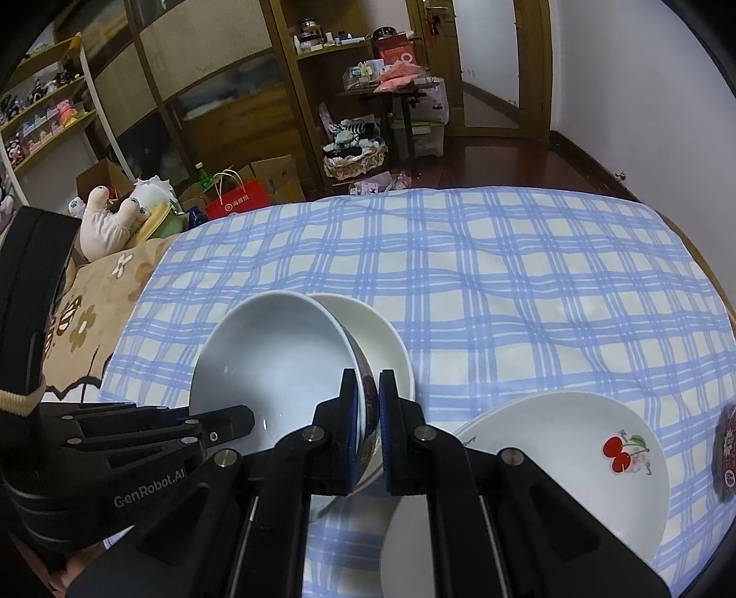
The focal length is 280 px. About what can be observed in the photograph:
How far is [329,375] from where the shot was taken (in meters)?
0.150

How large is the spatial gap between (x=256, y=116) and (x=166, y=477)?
1.446 metres

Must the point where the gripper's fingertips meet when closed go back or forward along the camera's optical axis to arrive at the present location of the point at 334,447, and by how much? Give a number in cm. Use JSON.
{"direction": "back", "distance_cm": 5.4}

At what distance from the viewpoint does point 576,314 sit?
0.670 ft

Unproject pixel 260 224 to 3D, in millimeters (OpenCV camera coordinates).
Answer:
(-158, -119, 387)

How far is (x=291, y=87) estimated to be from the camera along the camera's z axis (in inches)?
35.72

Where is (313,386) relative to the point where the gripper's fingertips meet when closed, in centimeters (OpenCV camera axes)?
(-3.1, 0.9, 2.5)

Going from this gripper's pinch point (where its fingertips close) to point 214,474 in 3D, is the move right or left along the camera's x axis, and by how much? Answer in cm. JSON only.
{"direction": "left", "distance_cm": 4.1}

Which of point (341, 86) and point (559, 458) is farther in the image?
point (341, 86)

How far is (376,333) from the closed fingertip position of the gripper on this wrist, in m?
0.044

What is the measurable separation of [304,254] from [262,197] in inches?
29.32

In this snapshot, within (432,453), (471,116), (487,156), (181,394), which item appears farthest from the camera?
(471,116)

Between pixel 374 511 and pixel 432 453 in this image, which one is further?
pixel 374 511

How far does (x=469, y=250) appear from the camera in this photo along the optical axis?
0.897ft

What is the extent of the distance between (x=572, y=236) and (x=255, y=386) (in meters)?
0.344

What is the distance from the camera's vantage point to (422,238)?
29.6 centimetres

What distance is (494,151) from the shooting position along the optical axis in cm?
143.0

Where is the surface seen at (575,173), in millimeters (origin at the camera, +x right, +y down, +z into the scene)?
(1242, -788, 1219)

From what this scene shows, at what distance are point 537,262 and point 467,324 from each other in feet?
0.369

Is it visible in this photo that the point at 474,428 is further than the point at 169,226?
No

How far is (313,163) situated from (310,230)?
106.1cm

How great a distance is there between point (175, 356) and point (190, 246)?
220mm

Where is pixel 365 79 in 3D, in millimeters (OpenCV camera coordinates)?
(-7, -932, 899)

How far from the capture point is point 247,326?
5.90 inches

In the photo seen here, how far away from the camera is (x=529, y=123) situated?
1.411 metres

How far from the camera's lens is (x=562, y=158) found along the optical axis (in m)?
1.349

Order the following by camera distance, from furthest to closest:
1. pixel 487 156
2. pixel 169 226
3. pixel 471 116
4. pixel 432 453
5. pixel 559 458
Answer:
pixel 471 116, pixel 487 156, pixel 169 226, pixel 559 458, pixel 432 453
